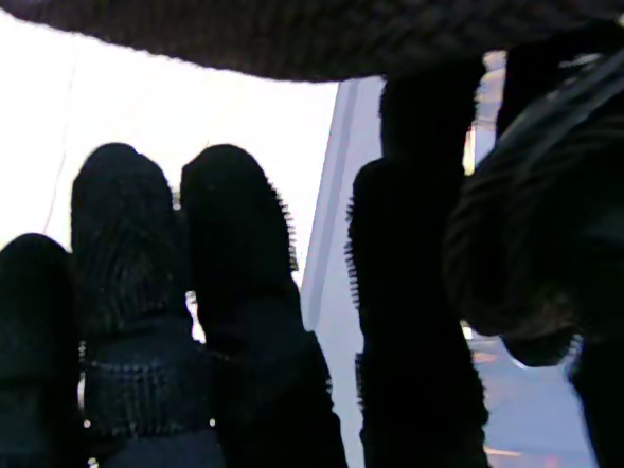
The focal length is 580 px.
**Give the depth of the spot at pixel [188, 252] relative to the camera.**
4.0 inches.

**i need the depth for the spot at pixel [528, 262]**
3.5 inches.

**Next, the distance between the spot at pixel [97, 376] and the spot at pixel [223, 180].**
1.6 inches.

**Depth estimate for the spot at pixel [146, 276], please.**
3.6 inches.

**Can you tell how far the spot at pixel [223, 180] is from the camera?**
4.1 inches.

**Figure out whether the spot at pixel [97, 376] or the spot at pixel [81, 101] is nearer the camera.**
The spot at pixel [97, 376].

